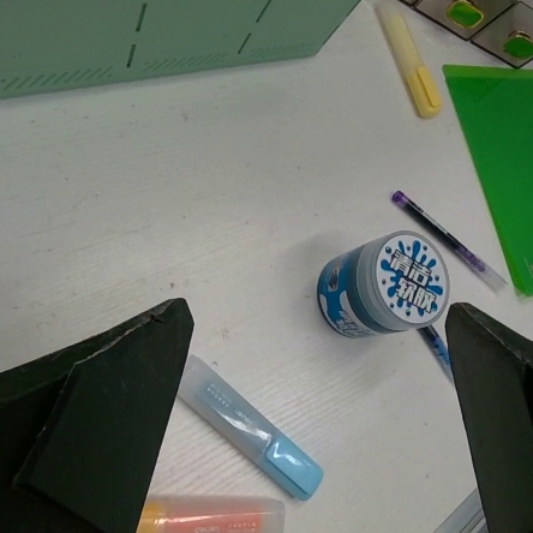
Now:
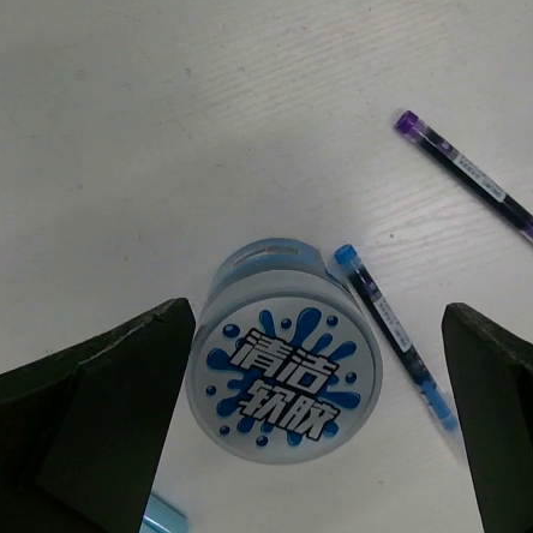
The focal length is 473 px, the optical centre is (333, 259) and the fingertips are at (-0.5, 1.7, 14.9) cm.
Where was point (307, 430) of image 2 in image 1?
[425, 307]
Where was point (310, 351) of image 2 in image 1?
[419, 262]
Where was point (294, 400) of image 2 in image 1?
[417, 289]
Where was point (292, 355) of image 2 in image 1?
[412, 265]
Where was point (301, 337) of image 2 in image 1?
[414, 255]
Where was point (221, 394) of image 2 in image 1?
[388, 284]
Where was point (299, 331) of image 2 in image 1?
[413, 252]
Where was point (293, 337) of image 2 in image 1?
[412, 255]
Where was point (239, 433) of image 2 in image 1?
[398, 307]
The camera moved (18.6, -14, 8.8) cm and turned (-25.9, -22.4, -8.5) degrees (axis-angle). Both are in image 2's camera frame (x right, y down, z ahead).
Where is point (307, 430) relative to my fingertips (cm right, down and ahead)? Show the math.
In image 1: (425, 307)
Lens distortion: small
Without the rotation = (425, 307) rotated by (25.9, 22.4, 8.5) degrees = (668, 106)
Parallax in x = 668 - 307 = 361 px
Pixels from centre = 668 - 333 = 335 px
Depth = (focal length · move right - pixels from centre · move ahead) / parallax = (473 · 18.6 - 335 · 8.8) / 361 = (8797.8 - 2948) / 361 = 5849.8 / 361 = 16.2 cm
Right of the camera = (x - centre x) · depth / focal length = (307 - 333) · 16.2 / 473 = -0.9 cm
Down from the camera = (y - centre y) · depth / focal length = (430 - 259) · 16.2 / 473 = 5.9 cm
From the fingertips = (right, down, depth) - fingertips = (-0.9, 5.9, 16.2) - (-0.5, 1.7, 14.9) = (-0.4, 4.2, 1.3) cm
Between the fingers? no
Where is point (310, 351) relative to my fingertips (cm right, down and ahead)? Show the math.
In image 1: (419, 262)
Lens distortion: small
Without the rotation = (419, 262) rotated by (25.9, 22.4, 8.5) degrees = (681, 44)
Parallax in x = 681 - 310 = 371 px
Pixels from centre = 681 - 333 = 348 px
Depth = (focal length · move right - pixels from centre · move ahead) / parallax = (473 · 18.6 - 348 · 8.8) / 371 = (8797.8 - 3062.4) / 371 = 5735.4 / 371 = 15.5 cm
Right of the camera = (x - centre x) · depth / focal length = (310 - 333) · 15.5 / 473 = -0.8 cm
Down from the camera = (y - centre y) · depth / focal length = (351 - 259) · 15.5 / 473 = 3.0 cm
From the fingertips = (right, down, depth) - fingertips = (-0.8, 3.0, 15.5) - (-0.5, 1.7, 14.9) = (-0.3, 1.3, 0.6) cm
Between the fingers? maybe
